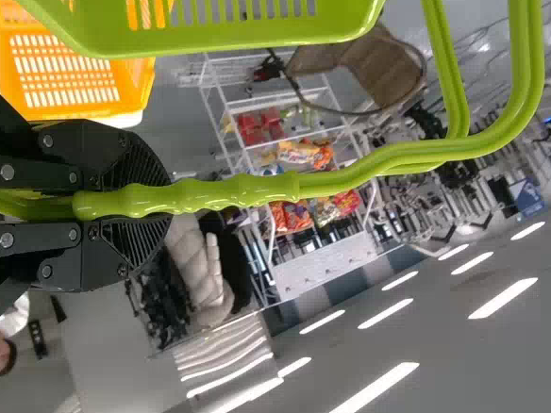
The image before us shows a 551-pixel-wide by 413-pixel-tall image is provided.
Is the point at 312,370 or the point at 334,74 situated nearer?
the point at 334,74

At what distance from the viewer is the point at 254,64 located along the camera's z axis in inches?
88.13

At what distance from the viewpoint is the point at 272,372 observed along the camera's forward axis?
4149 mm

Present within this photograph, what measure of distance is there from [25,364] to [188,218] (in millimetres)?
1959

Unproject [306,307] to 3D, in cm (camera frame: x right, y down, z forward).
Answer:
(79.9, 262.4, 958.3)

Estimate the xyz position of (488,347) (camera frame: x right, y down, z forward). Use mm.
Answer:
(2069, 1373, 3532)

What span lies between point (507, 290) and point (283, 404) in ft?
10.646

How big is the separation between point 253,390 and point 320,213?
2729 millimetres

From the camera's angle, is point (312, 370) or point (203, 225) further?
point (312, 370)

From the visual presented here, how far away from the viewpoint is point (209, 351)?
13.006ft

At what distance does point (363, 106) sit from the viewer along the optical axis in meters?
3.754

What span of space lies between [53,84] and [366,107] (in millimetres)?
3370

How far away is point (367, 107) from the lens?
370.4 cm

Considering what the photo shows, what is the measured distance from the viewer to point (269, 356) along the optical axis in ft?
13.738

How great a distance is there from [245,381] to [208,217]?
6.010 ft

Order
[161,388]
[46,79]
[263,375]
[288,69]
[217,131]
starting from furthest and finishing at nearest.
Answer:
[161,388], [263,375], [217,131], [288,69], [46,79]

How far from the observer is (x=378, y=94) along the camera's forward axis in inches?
78.37

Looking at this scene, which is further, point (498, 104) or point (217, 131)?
point (498, 104)

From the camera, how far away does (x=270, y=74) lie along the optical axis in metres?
2.299

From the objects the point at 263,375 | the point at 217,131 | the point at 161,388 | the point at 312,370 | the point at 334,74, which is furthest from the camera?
the point at 312,370

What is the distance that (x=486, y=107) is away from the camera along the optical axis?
6418 mm

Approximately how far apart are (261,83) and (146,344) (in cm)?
377.9

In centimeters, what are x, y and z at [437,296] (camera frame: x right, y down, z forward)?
(273.0, 152.1, 617.3)
